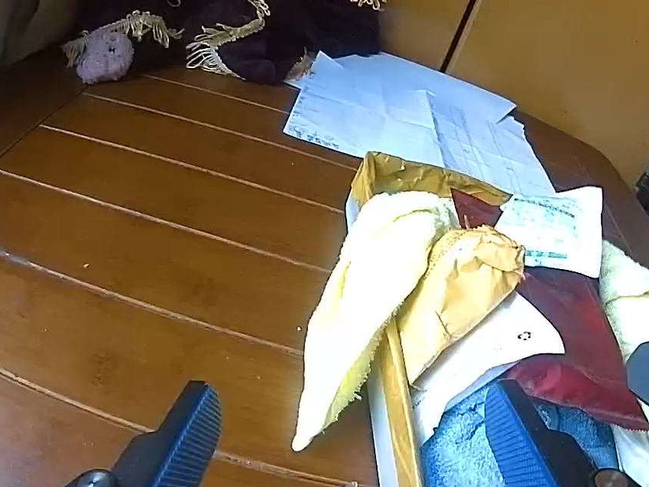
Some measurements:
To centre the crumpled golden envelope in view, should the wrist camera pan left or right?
Right.

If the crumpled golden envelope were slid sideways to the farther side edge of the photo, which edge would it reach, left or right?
Left.

